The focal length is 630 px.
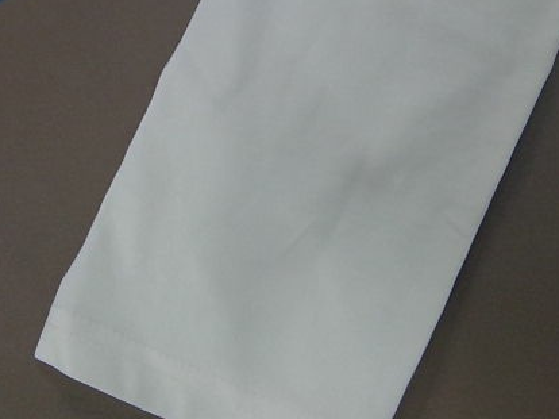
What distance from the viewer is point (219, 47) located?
9.15 inches

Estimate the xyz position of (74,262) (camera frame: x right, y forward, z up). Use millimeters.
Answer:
(-71, 216, -19)

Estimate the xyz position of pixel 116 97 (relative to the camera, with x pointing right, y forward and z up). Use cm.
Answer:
(-6.0, 23.0, 4.1)

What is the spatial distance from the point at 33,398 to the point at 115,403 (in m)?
0.028

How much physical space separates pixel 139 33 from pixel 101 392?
131 millimetres

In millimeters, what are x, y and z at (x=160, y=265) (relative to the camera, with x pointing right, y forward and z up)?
(-41, 214, -19)

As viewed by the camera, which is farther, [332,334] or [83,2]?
[83,2]

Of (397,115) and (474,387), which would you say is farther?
(397,115)

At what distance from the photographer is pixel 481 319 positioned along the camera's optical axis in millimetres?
206

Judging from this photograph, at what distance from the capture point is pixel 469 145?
21.9 cm

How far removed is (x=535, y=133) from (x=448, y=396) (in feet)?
0.307

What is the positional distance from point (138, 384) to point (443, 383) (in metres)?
0.098

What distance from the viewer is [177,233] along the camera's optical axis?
216mm

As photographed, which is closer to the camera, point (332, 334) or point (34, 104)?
point (332, 334)

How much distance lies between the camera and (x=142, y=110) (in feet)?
0.751

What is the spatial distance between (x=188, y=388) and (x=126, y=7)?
0.143 m

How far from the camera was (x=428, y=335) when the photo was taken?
0.205m

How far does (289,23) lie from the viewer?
9.18 inches

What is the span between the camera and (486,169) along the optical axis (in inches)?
8.52

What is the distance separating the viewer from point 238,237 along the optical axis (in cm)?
21.5

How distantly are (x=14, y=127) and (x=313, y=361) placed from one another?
13.8 cm
